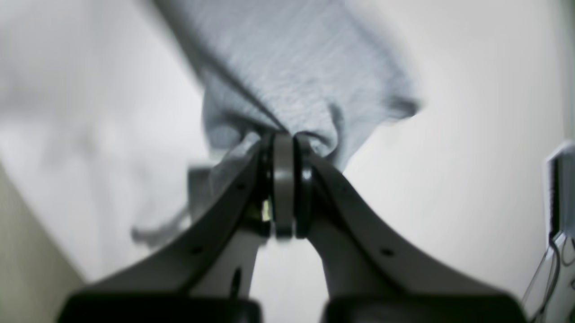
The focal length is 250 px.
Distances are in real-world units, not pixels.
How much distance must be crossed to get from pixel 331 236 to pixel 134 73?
226 mm

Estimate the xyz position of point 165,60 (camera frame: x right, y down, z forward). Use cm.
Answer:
(-10.9, -9.0, 21.9)

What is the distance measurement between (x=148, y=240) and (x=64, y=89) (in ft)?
0.512

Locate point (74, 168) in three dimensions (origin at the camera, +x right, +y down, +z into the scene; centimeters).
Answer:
(-19.3, 0.6, 22.1)

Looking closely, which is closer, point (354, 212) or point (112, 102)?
point (354, 212)

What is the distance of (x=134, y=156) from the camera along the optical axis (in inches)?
9.14

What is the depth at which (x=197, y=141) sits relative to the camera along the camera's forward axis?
244 mm

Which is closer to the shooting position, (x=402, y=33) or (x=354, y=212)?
(x=354, y=212)

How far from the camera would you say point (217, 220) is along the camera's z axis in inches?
2.76

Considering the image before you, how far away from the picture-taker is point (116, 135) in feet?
0.733

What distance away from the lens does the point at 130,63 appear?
212 mm

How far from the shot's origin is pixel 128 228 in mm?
245

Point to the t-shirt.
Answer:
(296,67)

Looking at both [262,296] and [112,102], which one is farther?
[262,296]

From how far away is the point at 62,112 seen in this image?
0.208 metres

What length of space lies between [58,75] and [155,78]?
7.3 centimetres

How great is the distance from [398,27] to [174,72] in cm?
23.3

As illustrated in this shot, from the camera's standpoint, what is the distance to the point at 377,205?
1.020ft
